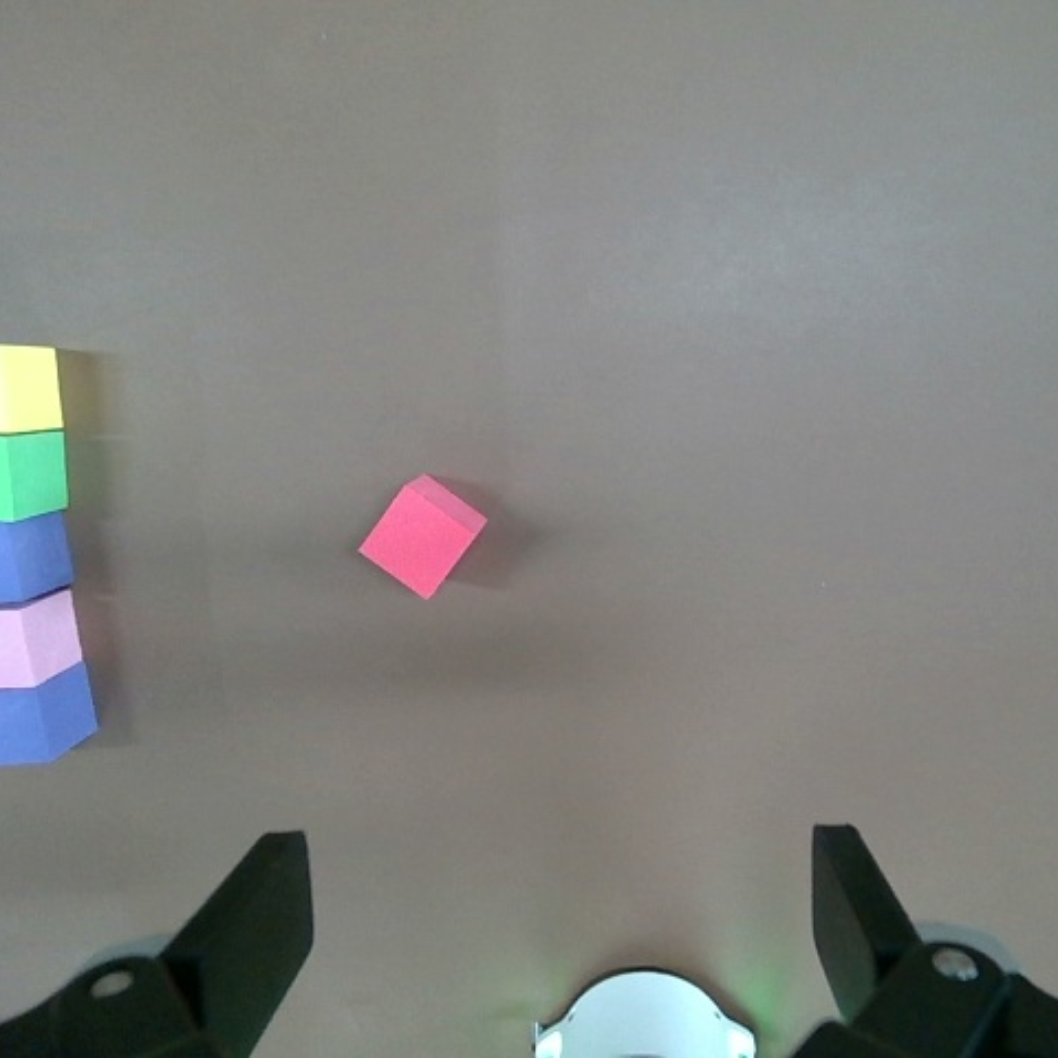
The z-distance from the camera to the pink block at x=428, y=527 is 59.6 cm.
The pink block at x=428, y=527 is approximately 5.8 cm in width.
